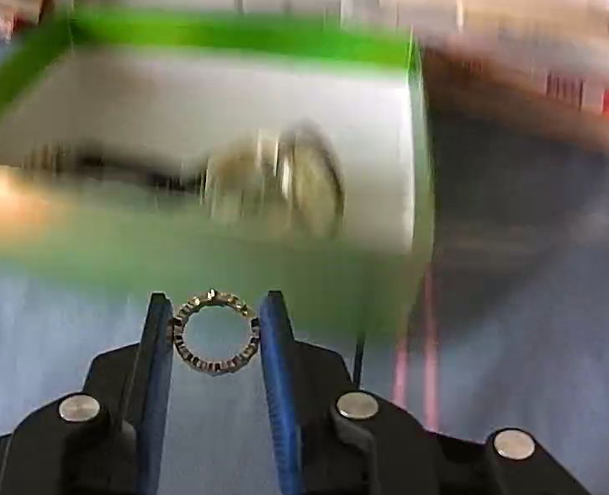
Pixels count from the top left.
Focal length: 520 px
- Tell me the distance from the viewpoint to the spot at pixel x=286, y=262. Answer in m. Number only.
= 0.209
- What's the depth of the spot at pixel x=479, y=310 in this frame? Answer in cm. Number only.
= 26.0
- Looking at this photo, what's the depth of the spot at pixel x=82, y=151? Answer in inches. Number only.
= 11.8
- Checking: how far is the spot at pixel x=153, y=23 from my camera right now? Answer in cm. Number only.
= 34.4
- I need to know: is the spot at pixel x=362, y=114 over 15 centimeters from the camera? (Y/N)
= Y
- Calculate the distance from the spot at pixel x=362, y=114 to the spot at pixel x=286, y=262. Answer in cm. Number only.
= 19.1
